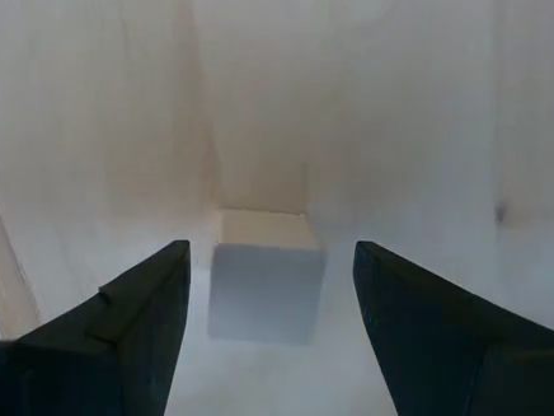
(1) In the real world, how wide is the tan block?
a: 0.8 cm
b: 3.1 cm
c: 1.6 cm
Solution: b
